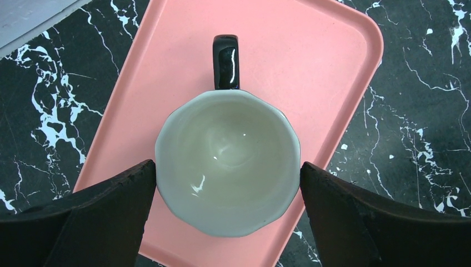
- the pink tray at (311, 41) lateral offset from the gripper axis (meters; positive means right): 0.08
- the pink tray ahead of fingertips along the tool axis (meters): 0.14
